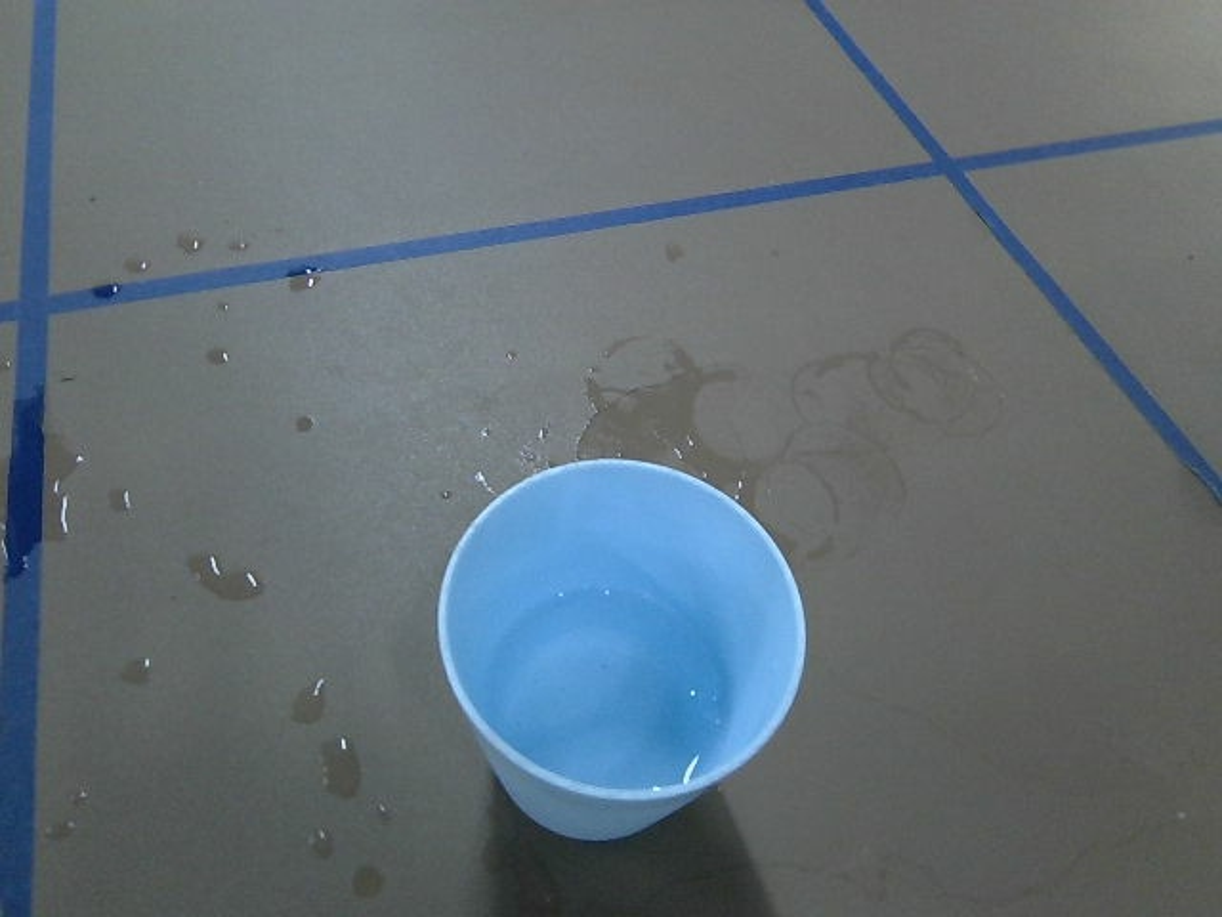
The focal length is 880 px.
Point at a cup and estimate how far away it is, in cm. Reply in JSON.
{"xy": [621, 625], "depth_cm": 24.7}
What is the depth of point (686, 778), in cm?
23.8
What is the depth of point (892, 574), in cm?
29.3
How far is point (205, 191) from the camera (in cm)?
36.7
